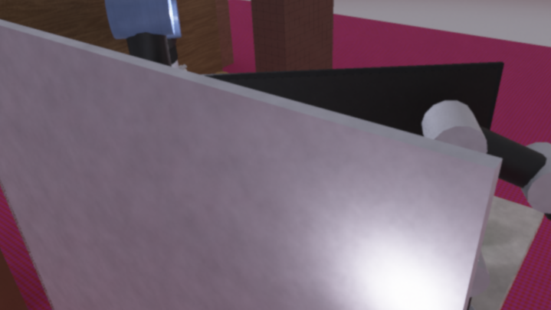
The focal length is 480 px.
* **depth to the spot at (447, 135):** 0.658 m
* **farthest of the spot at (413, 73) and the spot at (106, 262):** The spot at (106, 262)
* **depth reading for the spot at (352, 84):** 0.840 m
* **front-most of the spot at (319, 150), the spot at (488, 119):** The spot at (319, 150)
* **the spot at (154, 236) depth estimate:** 0.821 m
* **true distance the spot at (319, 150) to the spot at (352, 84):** 0.374 m
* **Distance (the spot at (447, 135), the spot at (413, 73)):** 0.208 m
